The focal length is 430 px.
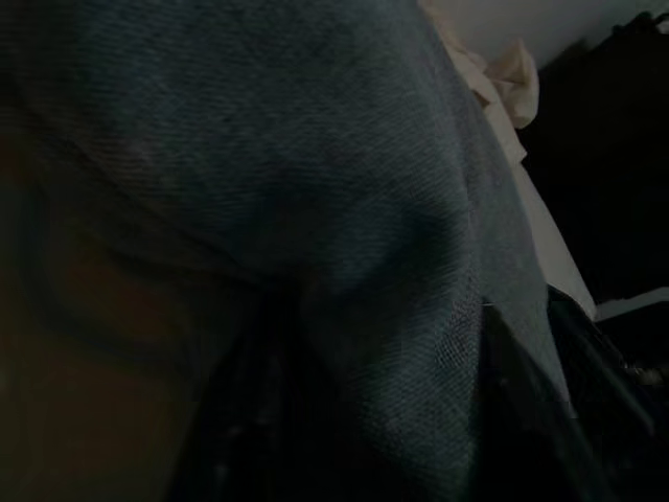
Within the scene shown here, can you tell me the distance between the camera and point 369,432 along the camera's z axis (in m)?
0.066

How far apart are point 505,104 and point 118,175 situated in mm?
896

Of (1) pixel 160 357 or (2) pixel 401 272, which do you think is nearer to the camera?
(2) pixel 401 272

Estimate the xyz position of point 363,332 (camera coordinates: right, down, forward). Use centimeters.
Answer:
(0.4, 1.4, 6.9)

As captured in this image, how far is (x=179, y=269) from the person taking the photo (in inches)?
3.78

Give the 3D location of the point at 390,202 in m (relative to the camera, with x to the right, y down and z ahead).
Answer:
(0.008, -0.007, 0.066)

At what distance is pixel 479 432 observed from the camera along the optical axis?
0.067m

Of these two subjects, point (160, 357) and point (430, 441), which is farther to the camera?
point (160, 357)

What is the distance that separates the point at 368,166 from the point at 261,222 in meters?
0.020

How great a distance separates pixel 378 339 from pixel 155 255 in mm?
53

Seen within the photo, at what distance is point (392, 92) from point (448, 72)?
4.8 cm

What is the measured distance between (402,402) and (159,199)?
0.048 m

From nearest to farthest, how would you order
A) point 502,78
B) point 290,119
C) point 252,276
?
point 290,119 → point 252,276 → point 502,78

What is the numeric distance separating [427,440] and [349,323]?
0.022m

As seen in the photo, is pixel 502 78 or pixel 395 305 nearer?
pixel 395 305

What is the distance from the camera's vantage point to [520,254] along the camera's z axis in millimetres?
126

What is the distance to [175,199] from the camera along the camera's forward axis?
0.209ft

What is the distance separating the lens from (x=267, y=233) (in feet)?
0.235

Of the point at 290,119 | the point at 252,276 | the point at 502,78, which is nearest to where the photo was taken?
the point at 290,119

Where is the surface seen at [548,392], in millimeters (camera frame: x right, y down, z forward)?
(33, 23, 67)

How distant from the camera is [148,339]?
106 mm

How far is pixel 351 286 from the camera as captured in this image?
0.234ft

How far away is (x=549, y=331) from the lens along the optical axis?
13.2 centimetres
